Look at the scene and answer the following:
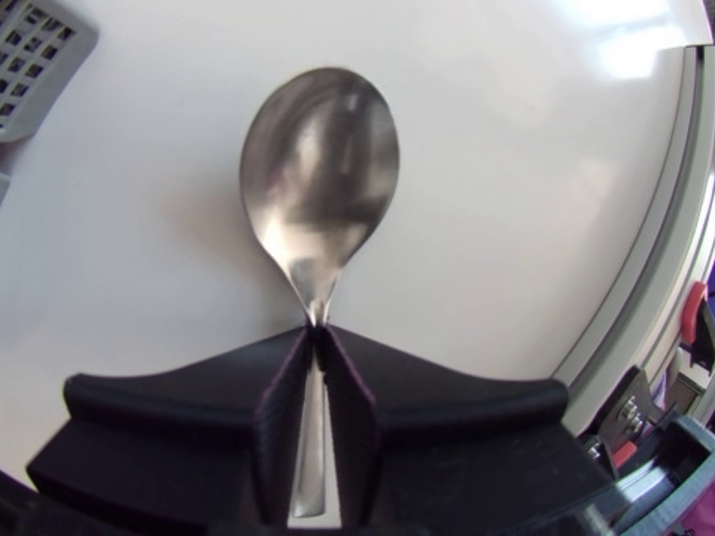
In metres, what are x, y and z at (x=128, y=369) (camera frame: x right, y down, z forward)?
(-0.085, 0.041, 0.103)

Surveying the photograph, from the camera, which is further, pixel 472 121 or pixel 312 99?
pixel 472 121

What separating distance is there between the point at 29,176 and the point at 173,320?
7.7 centimetres

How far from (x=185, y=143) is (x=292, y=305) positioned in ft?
0.205

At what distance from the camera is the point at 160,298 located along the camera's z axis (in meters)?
0.098

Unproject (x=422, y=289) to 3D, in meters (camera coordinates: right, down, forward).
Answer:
(0.023, 0.008, 0.120)

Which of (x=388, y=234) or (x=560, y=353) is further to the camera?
(x=560, y=353)

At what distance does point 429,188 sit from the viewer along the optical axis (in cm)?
10.9

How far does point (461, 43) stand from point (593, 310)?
15.1 centimetres

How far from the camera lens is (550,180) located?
12.1 centimetres

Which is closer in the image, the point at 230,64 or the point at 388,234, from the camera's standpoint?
the point at 230,64

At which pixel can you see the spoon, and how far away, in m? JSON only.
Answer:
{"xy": [319, 166], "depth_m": 0.086}

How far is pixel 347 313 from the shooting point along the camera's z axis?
116mm

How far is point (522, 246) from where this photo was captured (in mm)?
126

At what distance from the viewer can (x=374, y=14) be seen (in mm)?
87

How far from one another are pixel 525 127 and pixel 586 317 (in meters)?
0.110

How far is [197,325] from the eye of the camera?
0.104 metres

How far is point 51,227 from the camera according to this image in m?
0.080
